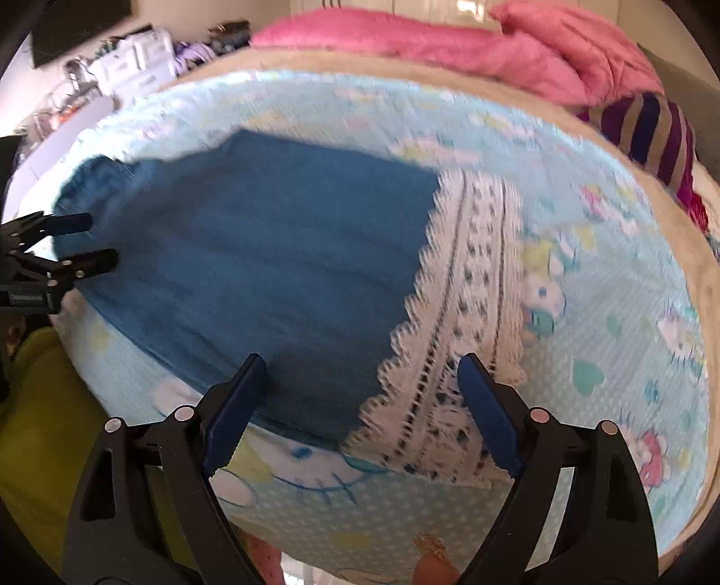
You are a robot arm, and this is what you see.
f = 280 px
Euclidean distance the surface at (150, 288) to the surface at (302, 321): 10.9 cm
camera range to the surface at (409, 351): 12.8 cm
depth diff the surface at (299, 184) - the surface at (477, 443): 10.0 cm
the surface at (294, 138) farther than the surface at (302, 321) by: 10.9 cm
depth of the surface at (170, 364): 12.2 cm
the surface at (150, 288) distance from lens: 14.4 cm
the surface at (409, 351) / the surface at (294, 138) distance: 23.1 cm
